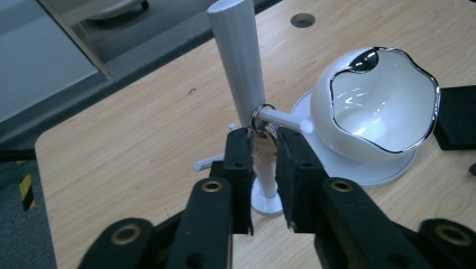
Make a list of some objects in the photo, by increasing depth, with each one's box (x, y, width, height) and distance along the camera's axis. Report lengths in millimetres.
1. white saucer: [292, 92, 125, 95]; 299 mm
2. white bowl: [311, 47, 129, 114]; 330 mm

